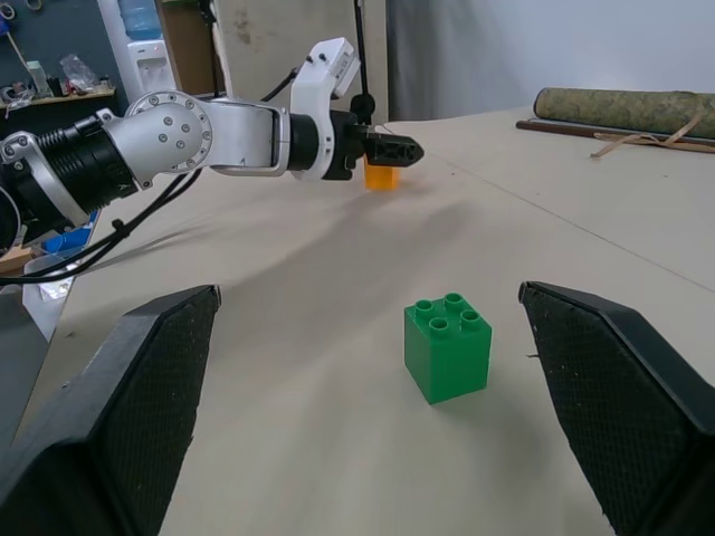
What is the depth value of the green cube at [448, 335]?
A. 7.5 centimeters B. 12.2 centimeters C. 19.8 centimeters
C
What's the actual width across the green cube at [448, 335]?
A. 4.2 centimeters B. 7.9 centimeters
A
